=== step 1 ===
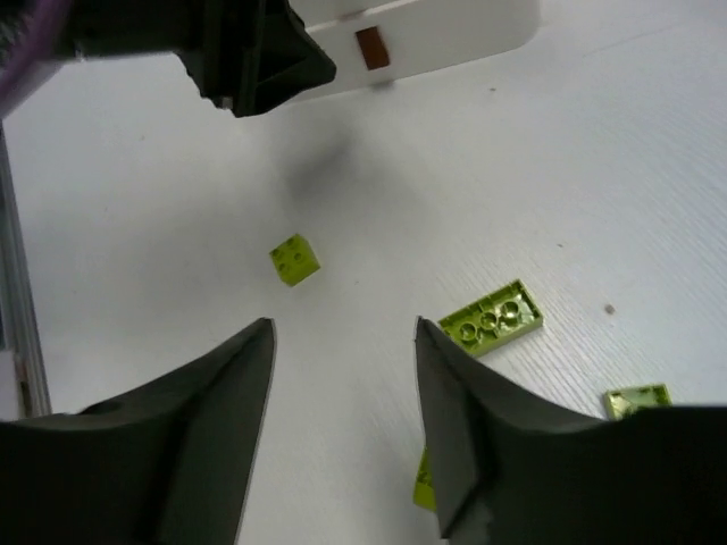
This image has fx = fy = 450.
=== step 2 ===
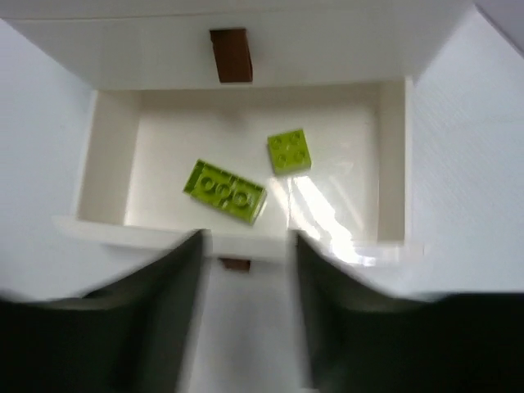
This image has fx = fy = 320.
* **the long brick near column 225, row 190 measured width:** 3cm
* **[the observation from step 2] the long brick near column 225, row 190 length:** 7cm
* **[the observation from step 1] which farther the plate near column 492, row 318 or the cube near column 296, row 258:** The cube
